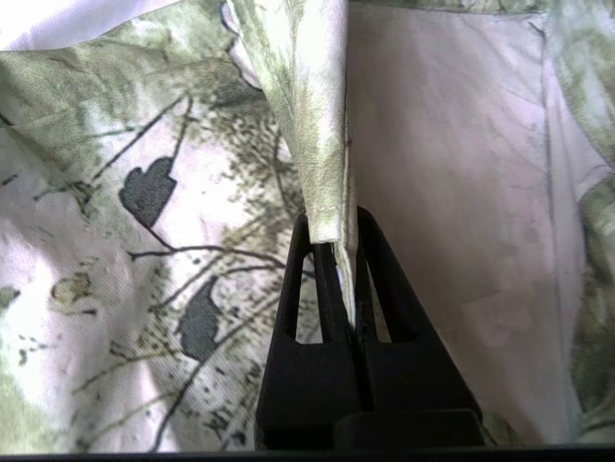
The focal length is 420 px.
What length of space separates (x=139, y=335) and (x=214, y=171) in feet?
0.20

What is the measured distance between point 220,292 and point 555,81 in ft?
0.65

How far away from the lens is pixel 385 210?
168 millimetres

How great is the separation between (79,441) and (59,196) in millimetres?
76

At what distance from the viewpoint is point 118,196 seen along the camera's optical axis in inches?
5.53

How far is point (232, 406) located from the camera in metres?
0.13

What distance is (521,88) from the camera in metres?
0.21

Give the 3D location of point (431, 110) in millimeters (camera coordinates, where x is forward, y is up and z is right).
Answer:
(190, 54, 55)

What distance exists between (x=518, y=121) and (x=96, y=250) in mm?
195

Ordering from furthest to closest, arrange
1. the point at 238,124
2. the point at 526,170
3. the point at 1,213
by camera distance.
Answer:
the point at 526,170 → the point at 238,124 → the point at 1,213

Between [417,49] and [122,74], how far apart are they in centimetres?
13.1

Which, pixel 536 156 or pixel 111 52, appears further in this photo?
pixel 536 156

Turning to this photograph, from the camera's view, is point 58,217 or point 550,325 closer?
point 58,217

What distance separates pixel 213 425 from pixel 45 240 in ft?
0.26

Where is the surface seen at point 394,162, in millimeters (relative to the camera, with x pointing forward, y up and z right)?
(176, 29, 36)

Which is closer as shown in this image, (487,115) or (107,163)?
(107,163)

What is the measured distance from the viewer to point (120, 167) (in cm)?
14.1

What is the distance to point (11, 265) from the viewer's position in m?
0.12

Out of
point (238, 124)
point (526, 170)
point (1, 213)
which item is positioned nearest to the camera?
point (1, 213)

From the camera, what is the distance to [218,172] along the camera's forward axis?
147 mm

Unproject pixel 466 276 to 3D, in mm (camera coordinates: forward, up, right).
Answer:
(175, -19, 65)

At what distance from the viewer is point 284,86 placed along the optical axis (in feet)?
0.50

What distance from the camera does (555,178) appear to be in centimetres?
20.3
